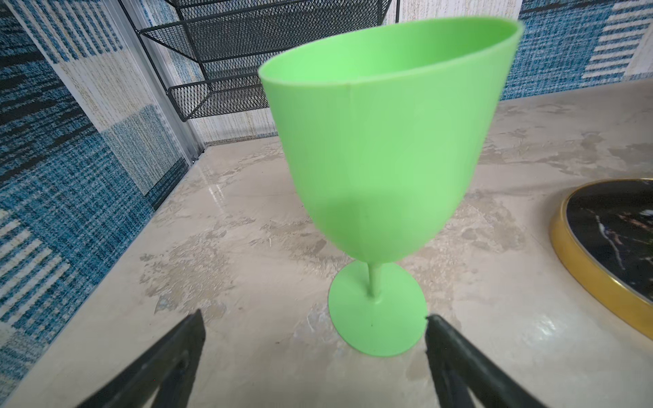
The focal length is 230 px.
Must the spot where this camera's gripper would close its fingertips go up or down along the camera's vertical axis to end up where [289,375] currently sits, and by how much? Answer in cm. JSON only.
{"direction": "down", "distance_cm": 6.2}

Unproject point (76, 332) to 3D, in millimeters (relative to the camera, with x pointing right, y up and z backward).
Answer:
(-215, -116, -208)

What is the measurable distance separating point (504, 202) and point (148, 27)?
22.92 inches

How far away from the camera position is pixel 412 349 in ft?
0.504

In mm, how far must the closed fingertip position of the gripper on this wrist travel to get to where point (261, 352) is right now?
101

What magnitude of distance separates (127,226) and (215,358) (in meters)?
0.302

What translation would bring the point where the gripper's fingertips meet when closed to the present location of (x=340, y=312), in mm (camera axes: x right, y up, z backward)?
(22, -33, -85)

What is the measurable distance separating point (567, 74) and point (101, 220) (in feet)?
2.666

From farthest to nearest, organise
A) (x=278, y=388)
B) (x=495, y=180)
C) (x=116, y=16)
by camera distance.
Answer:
(x=116, y=16), (x=495, y=180), (x=278, y=388)

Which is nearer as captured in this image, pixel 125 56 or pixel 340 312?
pixel 340 312

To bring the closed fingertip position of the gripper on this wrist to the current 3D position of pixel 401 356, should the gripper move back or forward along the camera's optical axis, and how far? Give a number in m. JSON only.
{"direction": "forward", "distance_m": 0.058}

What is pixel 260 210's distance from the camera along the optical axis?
0.958ft

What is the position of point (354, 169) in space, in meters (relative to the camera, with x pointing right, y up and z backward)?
(0.012, 0.008, -0.067)

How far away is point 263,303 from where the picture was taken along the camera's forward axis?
19.7cm

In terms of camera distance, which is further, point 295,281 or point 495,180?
point 495,180

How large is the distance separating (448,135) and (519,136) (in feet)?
1.188

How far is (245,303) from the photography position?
0.656 ft

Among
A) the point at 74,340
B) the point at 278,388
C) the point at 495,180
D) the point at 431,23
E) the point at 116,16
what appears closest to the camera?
the point at 431,23

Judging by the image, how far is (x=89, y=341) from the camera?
0.199m

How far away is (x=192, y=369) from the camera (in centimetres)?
8.3

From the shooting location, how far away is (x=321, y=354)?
0.160 m

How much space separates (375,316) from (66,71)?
0.461 meters

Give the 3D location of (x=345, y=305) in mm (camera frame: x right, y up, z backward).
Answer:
(25, -81, -181)

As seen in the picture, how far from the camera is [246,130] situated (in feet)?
1.638

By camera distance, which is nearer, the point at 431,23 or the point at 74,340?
the point at 431,23

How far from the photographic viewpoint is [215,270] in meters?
0.232

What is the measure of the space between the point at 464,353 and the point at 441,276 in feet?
0.411
